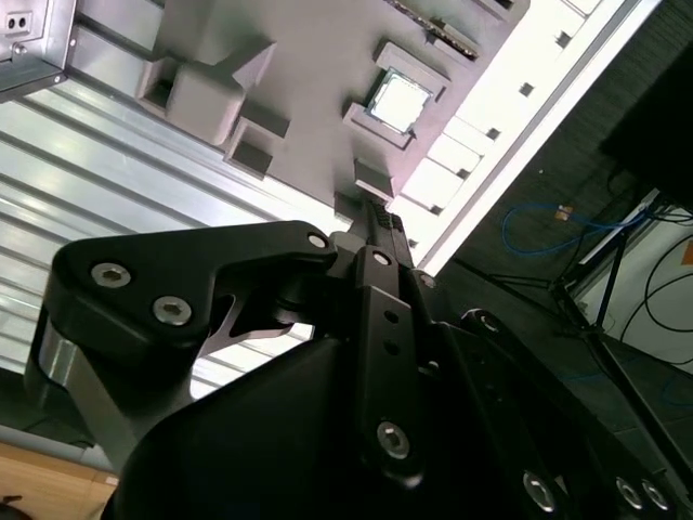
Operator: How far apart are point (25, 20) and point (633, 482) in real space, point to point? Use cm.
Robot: ~38.1 cm.
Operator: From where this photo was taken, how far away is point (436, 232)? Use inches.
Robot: ~15.7 in.
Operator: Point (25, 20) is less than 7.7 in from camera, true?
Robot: No.
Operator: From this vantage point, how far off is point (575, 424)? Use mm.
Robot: ~92 mm.
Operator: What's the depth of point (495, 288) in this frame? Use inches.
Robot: ~58.2 in.
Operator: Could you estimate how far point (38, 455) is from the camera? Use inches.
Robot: ~34.5 in.
